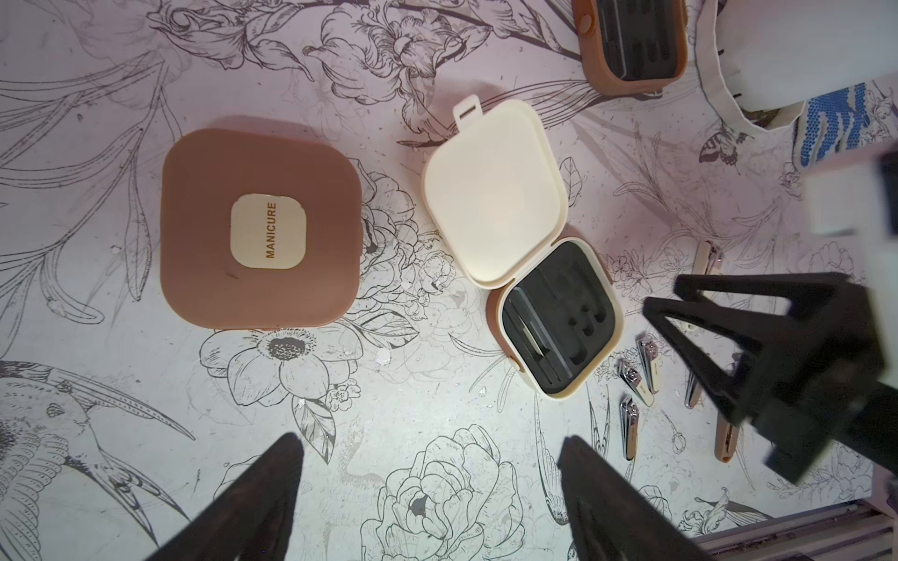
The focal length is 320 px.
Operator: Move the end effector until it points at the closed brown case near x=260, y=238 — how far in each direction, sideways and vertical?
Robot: 0.103 m left, 0.022 m up
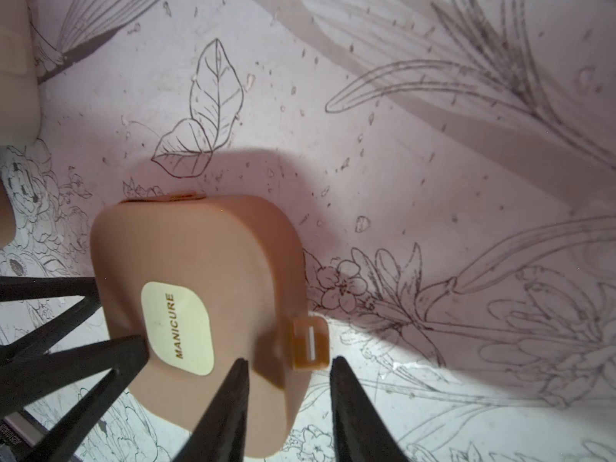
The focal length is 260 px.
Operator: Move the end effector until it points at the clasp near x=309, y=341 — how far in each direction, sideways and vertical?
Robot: 0.007 m right, 0.009 m up
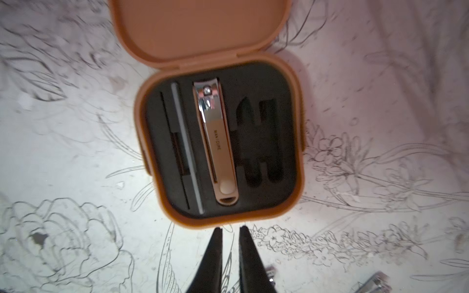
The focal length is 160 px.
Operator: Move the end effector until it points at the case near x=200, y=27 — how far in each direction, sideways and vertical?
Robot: 0.021 m left, 0.103 m up
